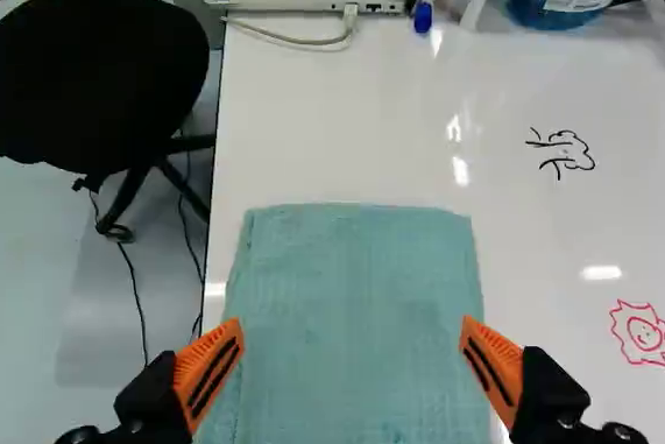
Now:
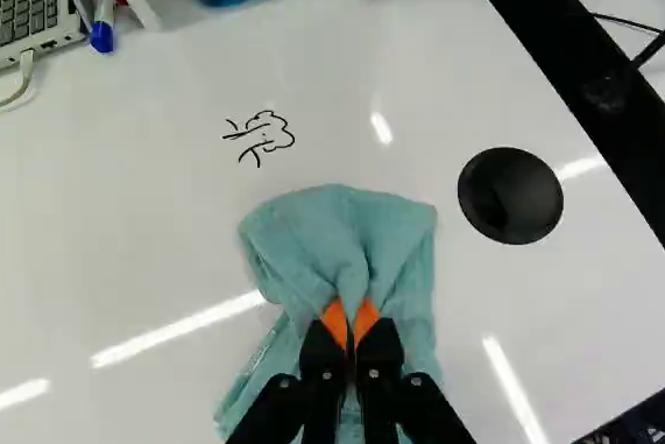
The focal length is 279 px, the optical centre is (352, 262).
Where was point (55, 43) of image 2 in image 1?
[379, 7]
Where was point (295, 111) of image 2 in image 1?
[597, 141]
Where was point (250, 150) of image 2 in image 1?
[552, 162]
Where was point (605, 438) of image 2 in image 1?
out of view
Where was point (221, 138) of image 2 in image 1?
[525, 142]
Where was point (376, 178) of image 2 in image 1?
out of view
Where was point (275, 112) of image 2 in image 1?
[578, 135]
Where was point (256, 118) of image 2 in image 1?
[559, 134]
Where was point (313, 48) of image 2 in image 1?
[614, 91]
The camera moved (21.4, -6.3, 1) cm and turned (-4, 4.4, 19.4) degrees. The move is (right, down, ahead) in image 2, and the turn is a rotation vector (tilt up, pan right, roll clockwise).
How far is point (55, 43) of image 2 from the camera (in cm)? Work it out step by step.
In image 1: (379, 7)
Lens distortion: too large to triangulate
Depth ≈ 26.9 cm
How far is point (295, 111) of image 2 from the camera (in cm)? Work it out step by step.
In image 1: (597, 141)
Lens distortion: small
Corrected for the turn = (597, 141) rotated by (4, -4.4, -19.4) degrees = (516, 54)
Parallax in x = 516 - 295 = 221 px
Pixels from centre = 516 - 352 = 164 px
Depth = (focal length * move right - pixels from centre * move ahead) / parallax = (279 * 21.4 - 164 * 1) / 221 = (5970.6 - 164) / 221 = 5806.6 / 221 = 26.3 cm
